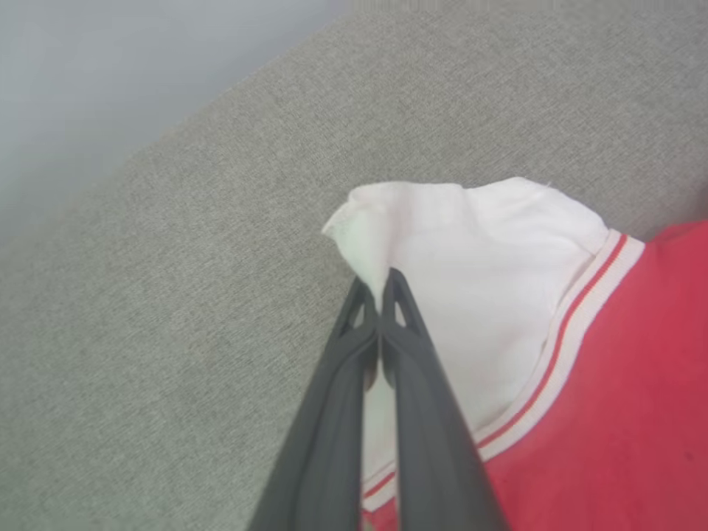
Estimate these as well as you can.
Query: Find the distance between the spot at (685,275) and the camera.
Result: 15.1 cm.
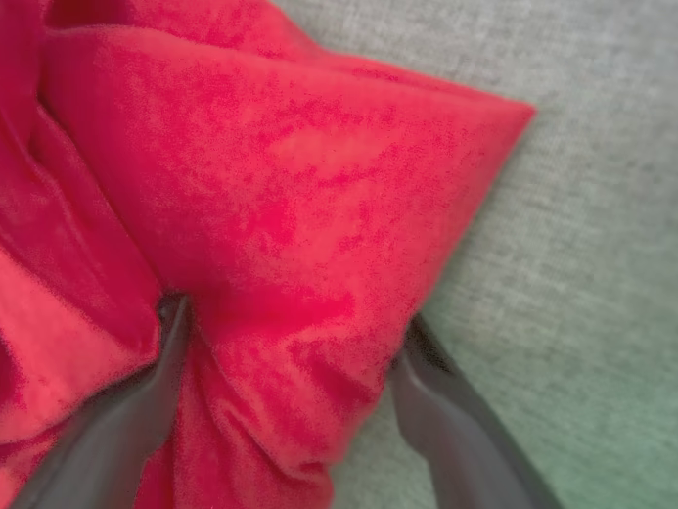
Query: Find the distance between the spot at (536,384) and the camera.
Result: 9.1 cm.
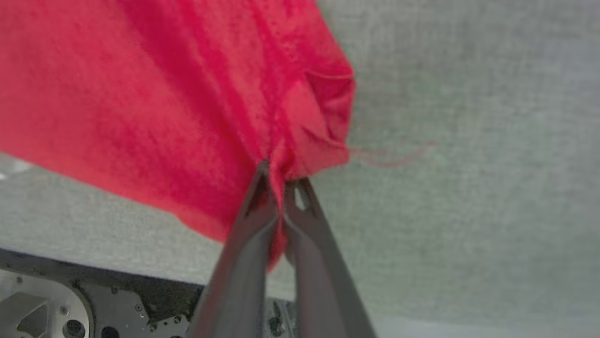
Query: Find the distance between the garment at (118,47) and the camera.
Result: 10.3 cm.
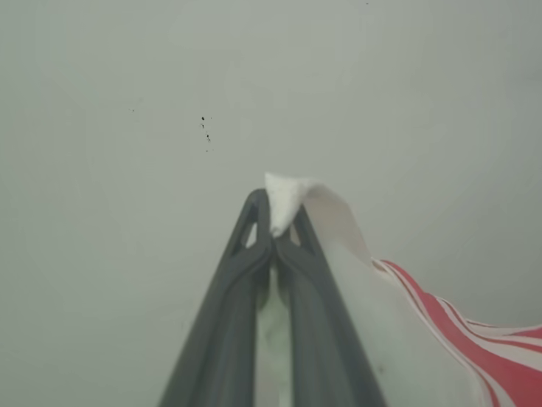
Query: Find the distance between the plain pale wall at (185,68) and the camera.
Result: 49.3 cm.
